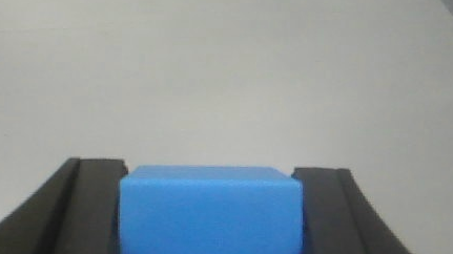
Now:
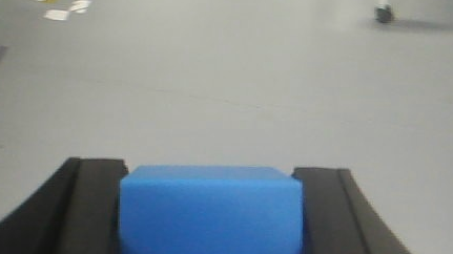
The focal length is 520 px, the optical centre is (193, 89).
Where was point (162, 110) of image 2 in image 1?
[164, 110]
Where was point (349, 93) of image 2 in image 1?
[349, 93]
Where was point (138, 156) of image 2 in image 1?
[141, 156]
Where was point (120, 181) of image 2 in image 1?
on the gripper
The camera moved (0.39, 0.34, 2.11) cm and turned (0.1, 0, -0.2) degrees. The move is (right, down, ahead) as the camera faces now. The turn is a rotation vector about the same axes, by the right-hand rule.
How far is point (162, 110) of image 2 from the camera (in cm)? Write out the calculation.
In image 1: (164, 110)
Lens distortion: small
With the camera's turn undone = (164, 110) rotated by (-0.1, 0, 0.2) degrees = (164, 111)
Parallax in x = 164 − 162 = 2 px, too small to triangulate
Estimated depth ≈ 140.0 cm
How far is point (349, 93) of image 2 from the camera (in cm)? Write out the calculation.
In image 1: (349, 93)
Lens distortion: small
With the camera's turn undone = (349, 93) rotated by (-0.1, 0, 0.2) degrees = (349, 94)
Parallax in y = 94 − 93 = 1 px, too small to triangulate
Estimated depth ≈ 144.6 cm
